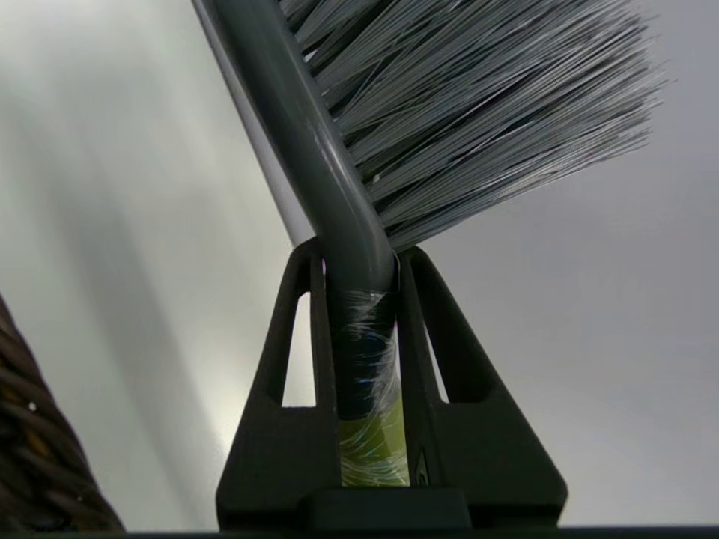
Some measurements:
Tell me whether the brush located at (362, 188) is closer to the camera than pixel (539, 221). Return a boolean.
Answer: True
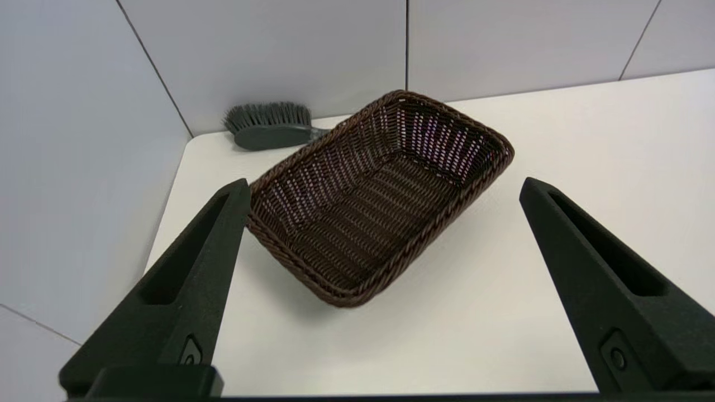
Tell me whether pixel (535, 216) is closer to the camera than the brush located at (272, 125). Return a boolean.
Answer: True
